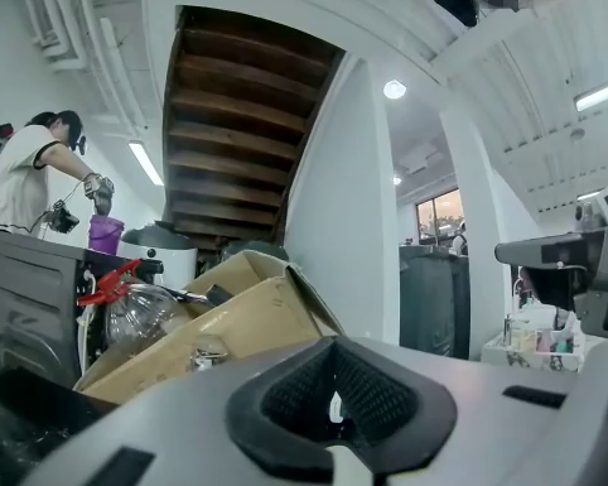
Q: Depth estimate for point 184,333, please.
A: 29 centimeters
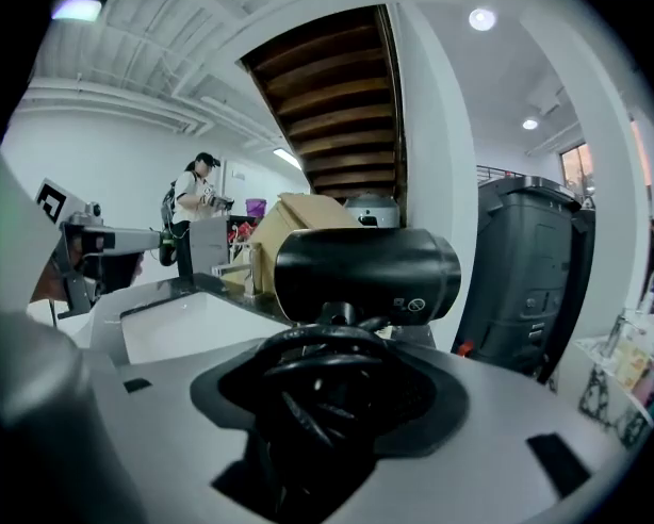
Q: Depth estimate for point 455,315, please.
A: 48 centimeters
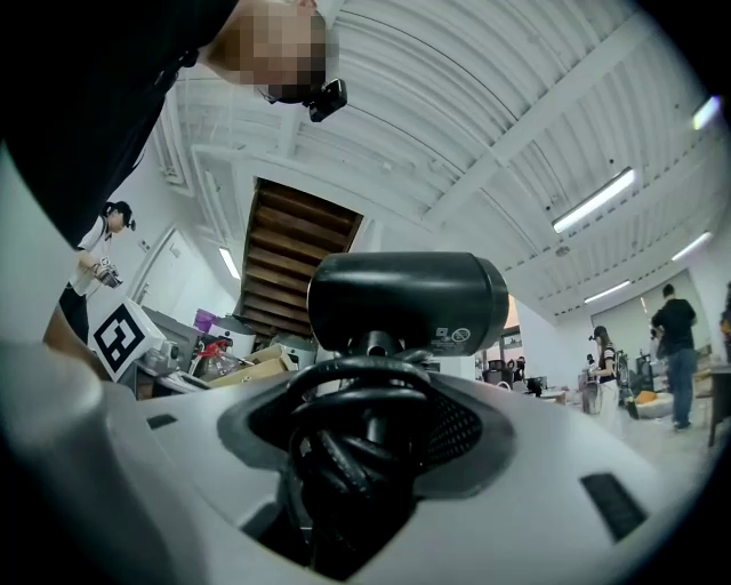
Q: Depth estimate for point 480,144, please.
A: 109 centimeters
